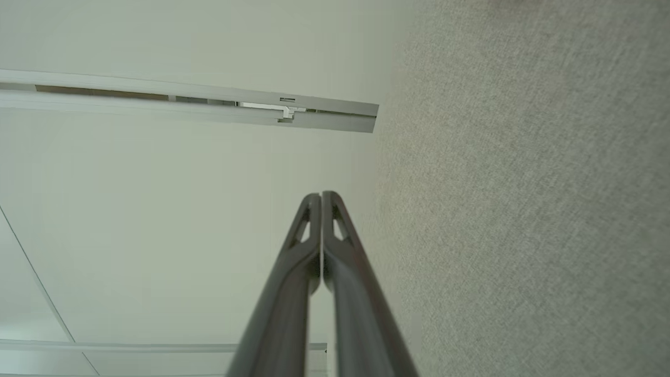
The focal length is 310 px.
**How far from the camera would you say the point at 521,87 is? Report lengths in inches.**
7.0

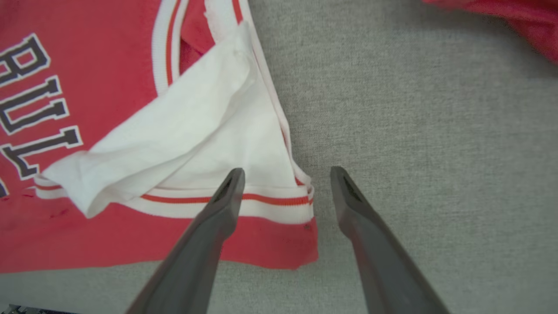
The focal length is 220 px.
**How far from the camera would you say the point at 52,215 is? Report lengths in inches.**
5.3

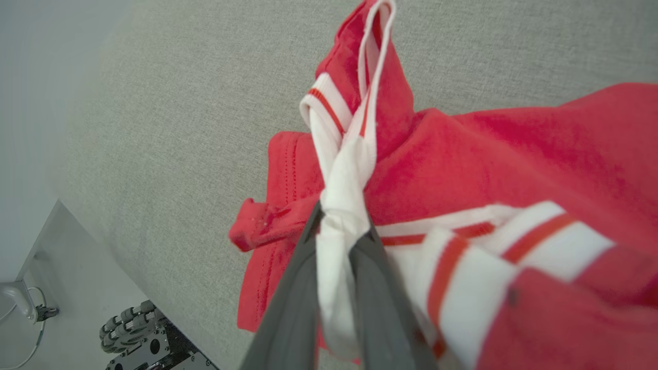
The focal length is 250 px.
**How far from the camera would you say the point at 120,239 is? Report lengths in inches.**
10.3

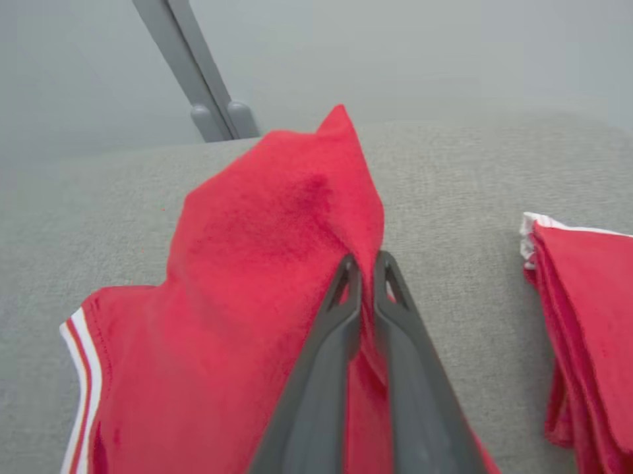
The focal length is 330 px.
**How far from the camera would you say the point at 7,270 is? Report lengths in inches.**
10.9

